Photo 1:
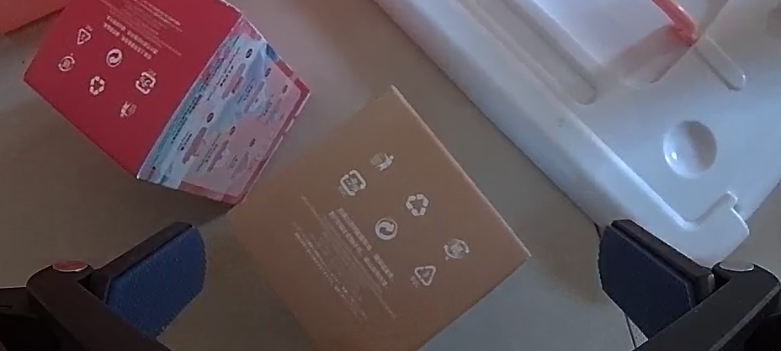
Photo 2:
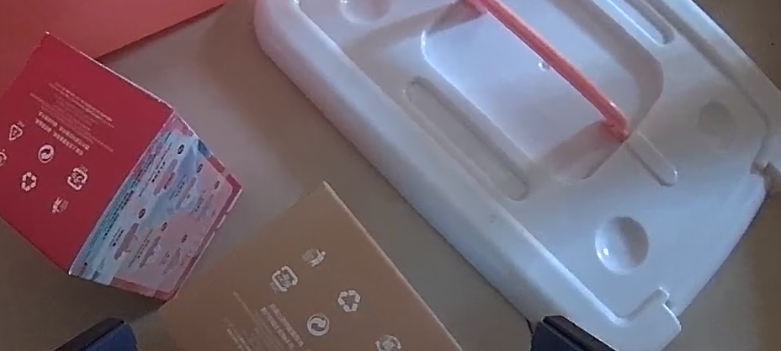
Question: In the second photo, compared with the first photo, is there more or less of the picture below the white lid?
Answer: less

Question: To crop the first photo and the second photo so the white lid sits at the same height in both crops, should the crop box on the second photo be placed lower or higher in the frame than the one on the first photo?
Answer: lower

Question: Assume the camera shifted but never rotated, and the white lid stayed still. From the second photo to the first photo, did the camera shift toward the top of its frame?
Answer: no

